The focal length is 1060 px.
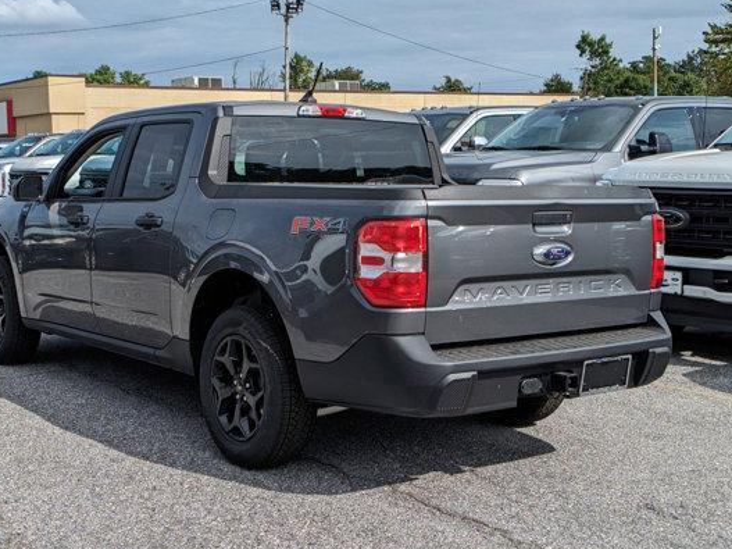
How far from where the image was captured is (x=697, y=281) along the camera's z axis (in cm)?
777

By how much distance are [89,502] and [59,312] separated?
2.47 m

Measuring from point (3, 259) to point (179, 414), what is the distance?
236 centimetres

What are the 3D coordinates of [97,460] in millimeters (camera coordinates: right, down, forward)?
(-1373, 953, 5407)

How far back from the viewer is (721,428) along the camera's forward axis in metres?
6.13

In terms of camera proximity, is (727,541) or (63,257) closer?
(727,541)

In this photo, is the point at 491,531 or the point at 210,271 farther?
the point at 210,271

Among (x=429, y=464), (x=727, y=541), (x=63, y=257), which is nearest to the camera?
(x=727, y=541)

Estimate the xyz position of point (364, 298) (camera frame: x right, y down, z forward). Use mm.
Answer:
(-6, 101, 4555)

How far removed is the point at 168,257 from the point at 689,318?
401 centimetres

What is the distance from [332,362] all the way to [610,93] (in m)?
73.7

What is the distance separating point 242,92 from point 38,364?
4821 centimetres

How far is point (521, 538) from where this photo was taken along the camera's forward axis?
172 inches

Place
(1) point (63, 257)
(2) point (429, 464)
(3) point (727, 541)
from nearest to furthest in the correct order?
(3) point (727, 541) < (2) point (429, 464) < (1) point (63, 257)

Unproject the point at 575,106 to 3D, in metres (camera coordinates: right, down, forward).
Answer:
(2.23, -1.79, 11.27)

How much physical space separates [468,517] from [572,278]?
1.26m

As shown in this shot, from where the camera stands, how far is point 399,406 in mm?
4573

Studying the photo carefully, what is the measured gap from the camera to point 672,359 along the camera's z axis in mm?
8180

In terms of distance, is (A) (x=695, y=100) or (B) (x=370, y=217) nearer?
(B) (x=370, y=217)

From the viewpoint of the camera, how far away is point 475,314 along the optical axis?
471cm

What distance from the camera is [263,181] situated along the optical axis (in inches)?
233

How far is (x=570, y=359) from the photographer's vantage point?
193 inches

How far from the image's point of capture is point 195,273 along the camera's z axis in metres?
5.52
